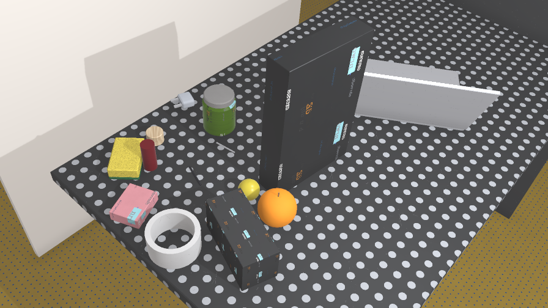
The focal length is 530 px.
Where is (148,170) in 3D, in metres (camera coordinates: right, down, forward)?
(-0.253, 0.033, 1.062)

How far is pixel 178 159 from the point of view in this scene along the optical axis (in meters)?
1.092

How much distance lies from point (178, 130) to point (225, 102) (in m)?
0.140

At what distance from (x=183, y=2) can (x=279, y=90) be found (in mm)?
827

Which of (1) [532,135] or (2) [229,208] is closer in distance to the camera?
(2) [229,208]

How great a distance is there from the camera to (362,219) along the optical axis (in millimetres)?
1015

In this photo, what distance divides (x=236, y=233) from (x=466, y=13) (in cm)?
108.5

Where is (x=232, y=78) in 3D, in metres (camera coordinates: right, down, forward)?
(-0.102, -0.184, 1.287)

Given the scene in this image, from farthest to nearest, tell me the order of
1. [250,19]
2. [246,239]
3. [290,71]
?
[250,19] > [246,239] > [290,71]

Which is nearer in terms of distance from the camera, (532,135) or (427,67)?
(532,135)

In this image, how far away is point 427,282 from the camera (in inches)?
36.58

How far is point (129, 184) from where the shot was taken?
39.62 inches

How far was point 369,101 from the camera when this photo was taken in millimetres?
1140

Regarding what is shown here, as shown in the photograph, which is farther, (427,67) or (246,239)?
(427,67)

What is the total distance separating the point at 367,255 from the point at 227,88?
17.58 inches

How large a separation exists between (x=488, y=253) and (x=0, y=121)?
5.021 feet

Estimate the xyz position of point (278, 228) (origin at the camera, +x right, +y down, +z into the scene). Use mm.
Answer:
(9, 139, 988)

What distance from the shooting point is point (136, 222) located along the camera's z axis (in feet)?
3.128

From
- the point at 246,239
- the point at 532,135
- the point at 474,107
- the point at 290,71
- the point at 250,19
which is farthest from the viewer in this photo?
the point at 250,19

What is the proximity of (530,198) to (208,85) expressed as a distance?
1.350 metres

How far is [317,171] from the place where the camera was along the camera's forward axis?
1093 millimetres

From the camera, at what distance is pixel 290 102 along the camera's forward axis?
866 mm

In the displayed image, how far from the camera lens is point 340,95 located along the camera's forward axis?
967 mm
